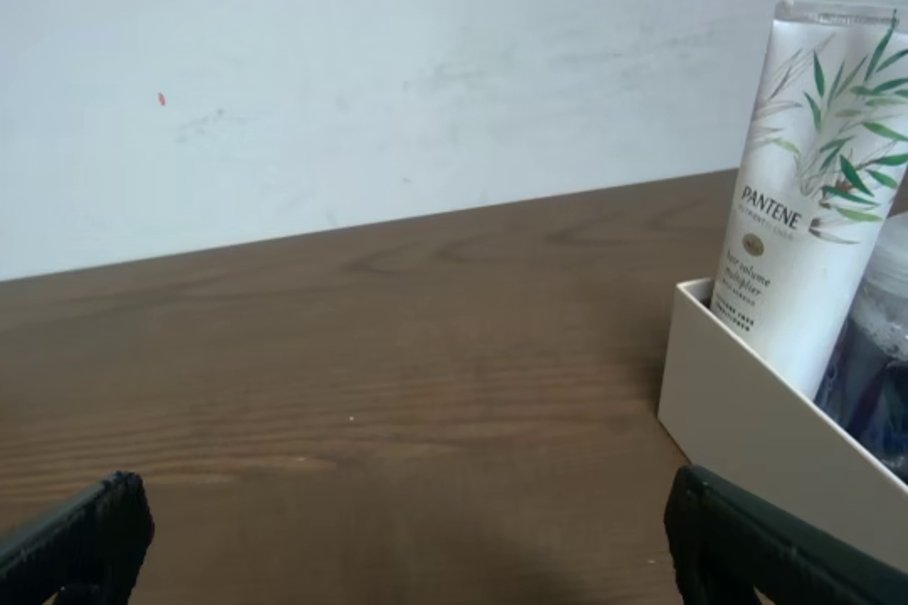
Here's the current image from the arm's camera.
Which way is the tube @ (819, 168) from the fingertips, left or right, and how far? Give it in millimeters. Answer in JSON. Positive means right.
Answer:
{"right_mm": 151}
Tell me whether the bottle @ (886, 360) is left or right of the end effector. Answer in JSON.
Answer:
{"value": "right"}
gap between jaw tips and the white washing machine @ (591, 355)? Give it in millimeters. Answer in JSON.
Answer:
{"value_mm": null}
